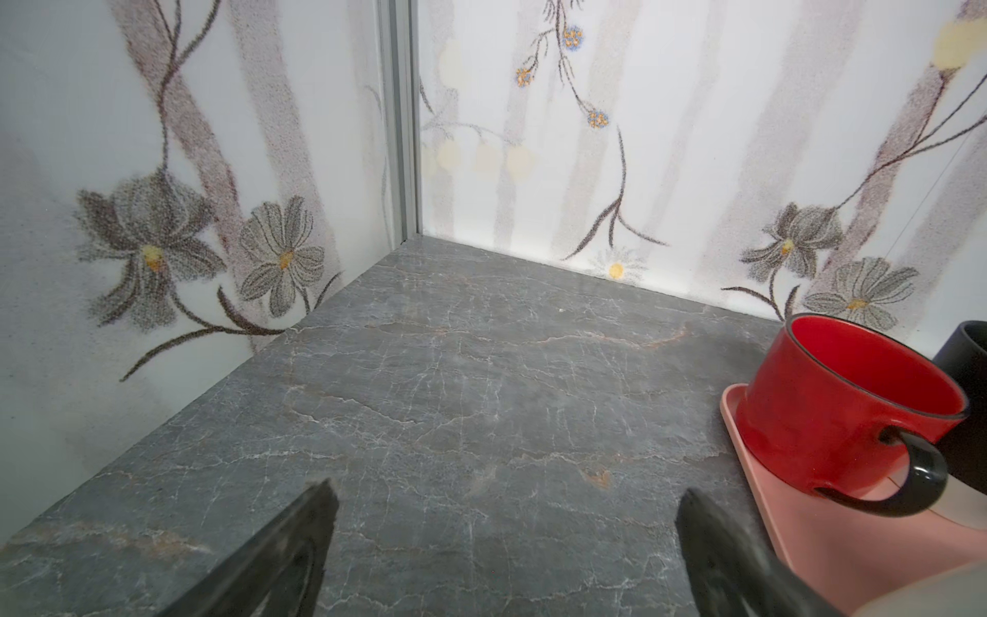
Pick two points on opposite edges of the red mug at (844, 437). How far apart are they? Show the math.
Physical size ~ 11.0 cm
Opposite edges: (825, 496), (879, 334)
Size in pixels = sqrt((879 - 825)**2 + (496 - 334)**2) = 171 px
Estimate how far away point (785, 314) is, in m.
0.451
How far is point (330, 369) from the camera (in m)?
0.277
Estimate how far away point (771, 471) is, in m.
0.238
